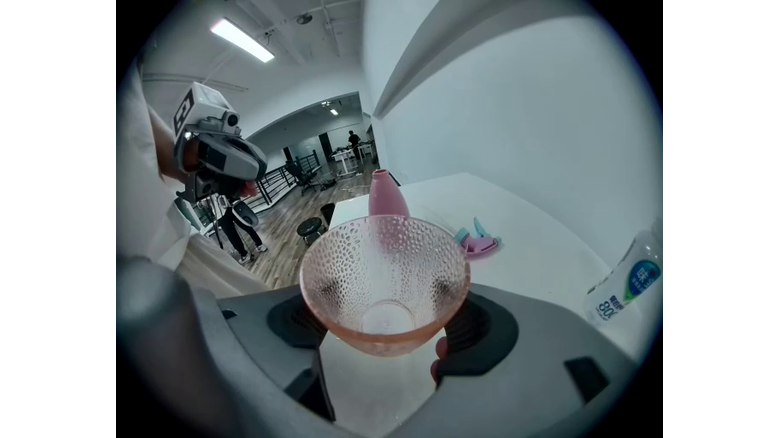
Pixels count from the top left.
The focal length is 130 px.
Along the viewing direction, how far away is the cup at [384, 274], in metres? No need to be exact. 0.1 metres
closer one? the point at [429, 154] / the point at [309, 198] the point at [429, 154]
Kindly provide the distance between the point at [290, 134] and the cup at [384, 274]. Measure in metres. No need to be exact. 6.4 metres
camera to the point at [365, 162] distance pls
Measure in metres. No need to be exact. 5.4 metres
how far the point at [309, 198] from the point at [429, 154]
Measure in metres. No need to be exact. 3.2 metres
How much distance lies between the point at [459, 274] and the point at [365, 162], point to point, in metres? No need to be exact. 6.0 metres
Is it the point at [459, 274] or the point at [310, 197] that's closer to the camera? the point at [459, 274]
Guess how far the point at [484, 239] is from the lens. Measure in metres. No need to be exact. 0.2 metres
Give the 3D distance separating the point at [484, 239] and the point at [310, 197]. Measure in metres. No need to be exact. 3.8 metres
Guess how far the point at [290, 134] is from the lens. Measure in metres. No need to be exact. 4.0 metres
